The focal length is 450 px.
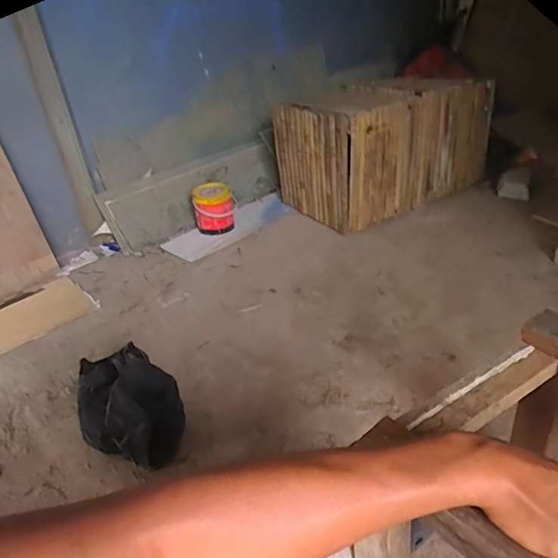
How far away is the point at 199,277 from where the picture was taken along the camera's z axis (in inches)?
59.26

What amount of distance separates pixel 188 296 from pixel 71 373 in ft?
1.304

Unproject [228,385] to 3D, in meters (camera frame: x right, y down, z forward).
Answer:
(-0.123, 0.259, 1.090)

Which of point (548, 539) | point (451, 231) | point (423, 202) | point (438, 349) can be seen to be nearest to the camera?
point (548, 539)

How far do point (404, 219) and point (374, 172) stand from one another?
0.255 m

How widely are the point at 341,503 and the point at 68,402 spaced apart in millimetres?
992

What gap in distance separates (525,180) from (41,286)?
1948 millimetres

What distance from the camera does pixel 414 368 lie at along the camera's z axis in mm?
1062

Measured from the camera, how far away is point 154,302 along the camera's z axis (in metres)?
1.407

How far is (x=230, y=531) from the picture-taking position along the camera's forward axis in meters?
0.279

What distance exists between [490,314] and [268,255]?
740 millimetres

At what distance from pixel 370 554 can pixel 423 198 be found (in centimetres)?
153.5

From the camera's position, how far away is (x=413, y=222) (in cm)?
173.0

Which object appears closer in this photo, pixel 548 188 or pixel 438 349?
pixel 438 349

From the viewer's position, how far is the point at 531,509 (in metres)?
0.321

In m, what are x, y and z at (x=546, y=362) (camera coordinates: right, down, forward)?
(0.326, 0.102, 0.545)

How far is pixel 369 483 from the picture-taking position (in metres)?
0.315

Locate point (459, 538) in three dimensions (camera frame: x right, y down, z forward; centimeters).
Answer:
(14.6, 21.0, 36.2)

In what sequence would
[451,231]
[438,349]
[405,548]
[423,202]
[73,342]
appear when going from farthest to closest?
[423,202] → [451,231] → [73,342] → [438,349] → [405,548]

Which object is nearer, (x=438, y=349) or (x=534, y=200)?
(x=438, y=349)

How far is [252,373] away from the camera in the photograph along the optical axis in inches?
43.65

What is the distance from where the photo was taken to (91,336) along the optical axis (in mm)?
1294

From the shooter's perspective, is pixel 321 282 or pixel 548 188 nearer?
pixel 321 282
